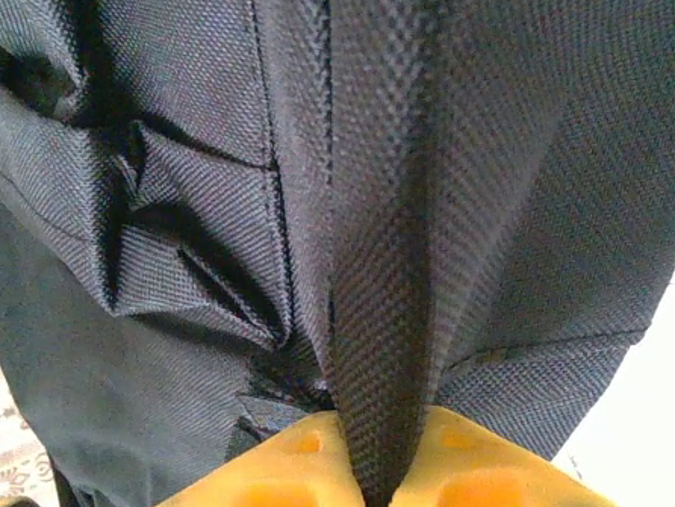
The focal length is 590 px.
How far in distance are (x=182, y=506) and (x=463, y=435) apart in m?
0.038

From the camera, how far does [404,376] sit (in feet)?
0.228

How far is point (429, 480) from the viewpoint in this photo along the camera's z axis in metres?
0.071

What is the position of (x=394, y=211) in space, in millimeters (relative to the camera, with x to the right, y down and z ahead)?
(6, -5, 62)

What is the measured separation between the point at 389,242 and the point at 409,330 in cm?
1.1

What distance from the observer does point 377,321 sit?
0.068 meters

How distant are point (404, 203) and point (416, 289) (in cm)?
1.0

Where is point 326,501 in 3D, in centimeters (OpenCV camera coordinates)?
(-0.1, 2.8, 6.8)

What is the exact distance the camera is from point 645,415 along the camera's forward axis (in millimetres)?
163

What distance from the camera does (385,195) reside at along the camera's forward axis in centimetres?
6.2

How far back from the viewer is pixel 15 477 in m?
0.650

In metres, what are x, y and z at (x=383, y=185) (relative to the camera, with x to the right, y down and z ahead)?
(0.005, -0.007, 0.062)

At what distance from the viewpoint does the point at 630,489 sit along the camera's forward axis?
174mm

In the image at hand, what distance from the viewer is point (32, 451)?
66.1 centimetres

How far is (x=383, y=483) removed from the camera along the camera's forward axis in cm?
7.1
